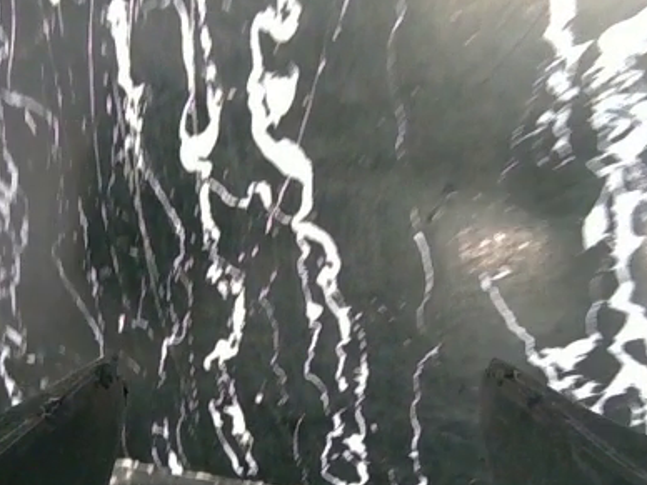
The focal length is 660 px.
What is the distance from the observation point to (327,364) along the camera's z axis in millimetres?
308

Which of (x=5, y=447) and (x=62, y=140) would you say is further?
(x=62, y=140)

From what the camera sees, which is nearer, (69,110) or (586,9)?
(586,9)

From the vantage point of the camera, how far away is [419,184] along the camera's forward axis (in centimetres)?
27.1

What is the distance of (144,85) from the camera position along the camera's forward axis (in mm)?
306

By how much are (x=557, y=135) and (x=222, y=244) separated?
0.509 feet

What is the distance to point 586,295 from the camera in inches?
10.17

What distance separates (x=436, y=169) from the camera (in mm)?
267

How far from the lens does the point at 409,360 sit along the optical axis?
0.293 meters

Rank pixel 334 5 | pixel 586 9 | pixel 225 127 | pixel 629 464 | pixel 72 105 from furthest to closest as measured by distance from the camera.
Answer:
pixel 72 105, pixel 225 127, pixel 334 5, pixel 586 9, pixel 629 464

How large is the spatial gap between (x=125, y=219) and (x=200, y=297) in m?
0.055

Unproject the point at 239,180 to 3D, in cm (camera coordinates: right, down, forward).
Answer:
(-3.9, -2.8, 30.1)

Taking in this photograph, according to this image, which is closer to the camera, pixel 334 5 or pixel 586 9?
pixel 586 9

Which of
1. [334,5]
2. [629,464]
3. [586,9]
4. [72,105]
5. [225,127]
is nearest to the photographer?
[629,464]

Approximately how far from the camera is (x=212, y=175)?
30.5cm

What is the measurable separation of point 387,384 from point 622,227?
12.0 centimetres

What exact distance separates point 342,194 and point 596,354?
12.3 centimetres

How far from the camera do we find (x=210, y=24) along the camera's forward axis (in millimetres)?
287

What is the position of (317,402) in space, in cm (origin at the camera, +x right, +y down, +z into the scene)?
(-0.3, 7.8, 31.6)

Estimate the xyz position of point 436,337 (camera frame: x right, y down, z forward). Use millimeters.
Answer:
(49, 42, 285)

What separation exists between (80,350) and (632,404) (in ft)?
0.925

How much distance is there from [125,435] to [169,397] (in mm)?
46

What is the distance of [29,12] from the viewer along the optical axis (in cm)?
31.9
